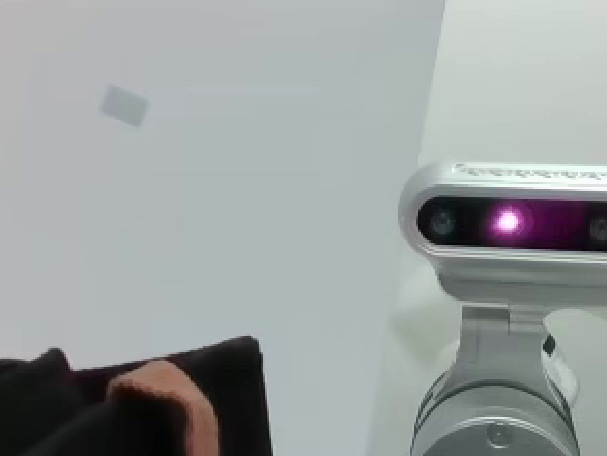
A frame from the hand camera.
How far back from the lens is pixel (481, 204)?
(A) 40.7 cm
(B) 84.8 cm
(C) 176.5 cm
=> A
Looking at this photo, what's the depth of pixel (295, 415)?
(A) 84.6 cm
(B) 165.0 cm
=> A
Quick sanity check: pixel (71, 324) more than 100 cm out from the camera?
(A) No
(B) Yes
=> A
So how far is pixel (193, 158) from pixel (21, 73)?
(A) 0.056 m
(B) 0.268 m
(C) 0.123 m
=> C
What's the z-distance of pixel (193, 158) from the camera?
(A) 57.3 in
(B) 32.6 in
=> B
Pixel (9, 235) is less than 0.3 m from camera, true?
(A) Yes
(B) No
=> B
